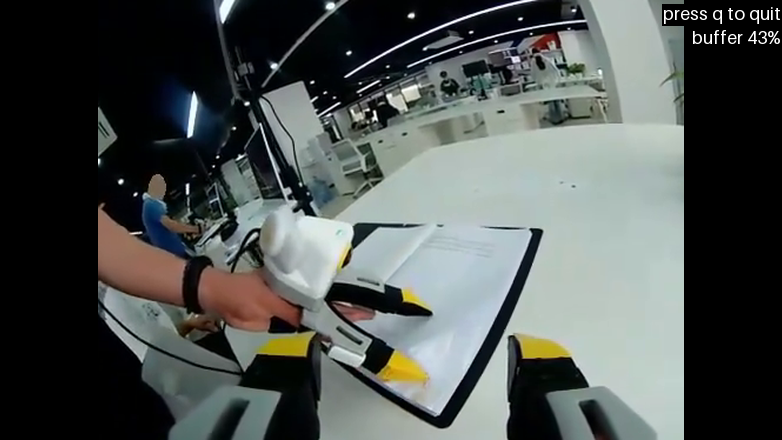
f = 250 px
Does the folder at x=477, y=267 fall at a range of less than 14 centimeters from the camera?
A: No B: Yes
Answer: A
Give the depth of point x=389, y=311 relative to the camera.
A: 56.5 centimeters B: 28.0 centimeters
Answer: B
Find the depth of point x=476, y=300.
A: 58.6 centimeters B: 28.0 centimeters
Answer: B
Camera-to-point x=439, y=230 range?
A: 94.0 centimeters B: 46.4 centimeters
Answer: B
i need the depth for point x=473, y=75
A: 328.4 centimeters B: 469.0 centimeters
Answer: B
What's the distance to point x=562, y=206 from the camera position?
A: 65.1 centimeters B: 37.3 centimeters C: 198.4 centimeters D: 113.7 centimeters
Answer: B
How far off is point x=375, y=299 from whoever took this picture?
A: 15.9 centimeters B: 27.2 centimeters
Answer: B
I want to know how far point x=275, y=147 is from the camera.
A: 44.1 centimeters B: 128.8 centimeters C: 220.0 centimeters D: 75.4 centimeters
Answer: D
